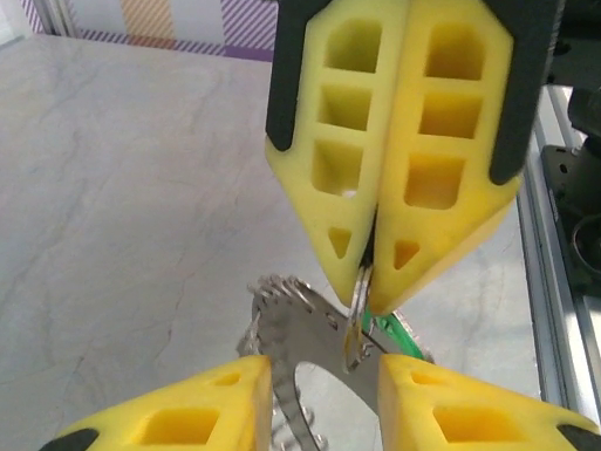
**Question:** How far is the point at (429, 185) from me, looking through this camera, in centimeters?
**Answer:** 9.1 cm.

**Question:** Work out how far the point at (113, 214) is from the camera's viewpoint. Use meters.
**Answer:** 0.399 m.

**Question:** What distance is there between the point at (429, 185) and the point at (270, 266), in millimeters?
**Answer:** 271 mm.

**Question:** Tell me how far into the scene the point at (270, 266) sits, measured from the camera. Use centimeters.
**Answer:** 35.4 cm.

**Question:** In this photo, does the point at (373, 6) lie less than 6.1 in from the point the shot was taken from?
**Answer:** Yes.

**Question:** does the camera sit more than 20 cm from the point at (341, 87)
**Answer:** No.

